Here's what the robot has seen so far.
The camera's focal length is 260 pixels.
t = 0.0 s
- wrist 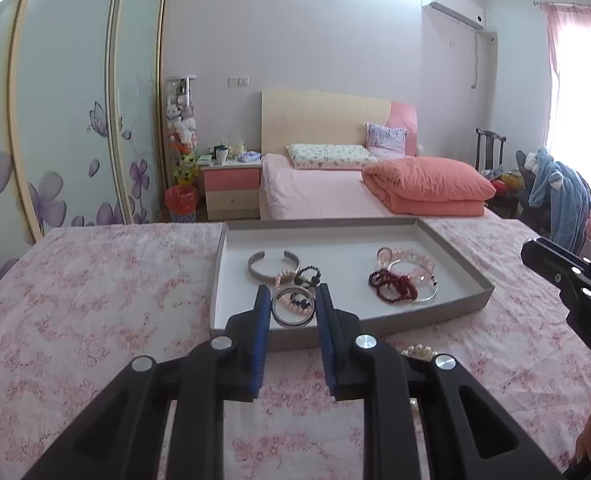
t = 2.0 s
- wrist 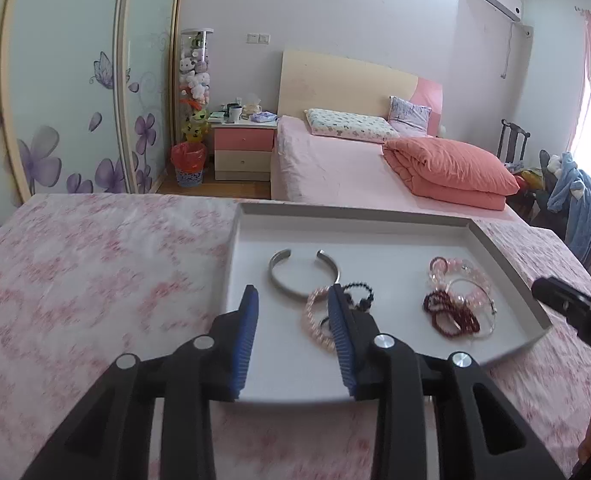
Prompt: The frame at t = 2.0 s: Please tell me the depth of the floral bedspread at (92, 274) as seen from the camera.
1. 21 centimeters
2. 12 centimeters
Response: 1

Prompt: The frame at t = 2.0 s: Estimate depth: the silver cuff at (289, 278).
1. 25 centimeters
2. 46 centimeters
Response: 1

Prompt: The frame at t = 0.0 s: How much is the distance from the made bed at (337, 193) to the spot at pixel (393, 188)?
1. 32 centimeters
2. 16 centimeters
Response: 1

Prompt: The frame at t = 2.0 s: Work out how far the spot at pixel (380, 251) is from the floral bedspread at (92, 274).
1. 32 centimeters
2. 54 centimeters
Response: 1

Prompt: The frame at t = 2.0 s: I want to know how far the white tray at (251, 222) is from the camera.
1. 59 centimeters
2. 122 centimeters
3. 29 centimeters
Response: 3

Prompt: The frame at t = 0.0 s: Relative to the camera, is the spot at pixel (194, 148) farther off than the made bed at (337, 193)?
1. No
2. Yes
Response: 2

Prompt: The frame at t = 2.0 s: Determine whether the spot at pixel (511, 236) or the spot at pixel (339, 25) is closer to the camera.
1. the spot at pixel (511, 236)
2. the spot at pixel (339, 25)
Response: 1

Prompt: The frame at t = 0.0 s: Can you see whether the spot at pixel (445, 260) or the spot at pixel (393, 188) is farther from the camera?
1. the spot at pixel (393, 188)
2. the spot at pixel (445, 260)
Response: 1

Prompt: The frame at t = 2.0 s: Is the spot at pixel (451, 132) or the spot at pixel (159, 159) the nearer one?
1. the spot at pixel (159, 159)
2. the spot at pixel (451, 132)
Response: 1

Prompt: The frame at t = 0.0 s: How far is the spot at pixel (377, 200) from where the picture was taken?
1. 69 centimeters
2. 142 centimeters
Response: 2

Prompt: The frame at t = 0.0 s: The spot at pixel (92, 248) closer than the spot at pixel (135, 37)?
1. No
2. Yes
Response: 2

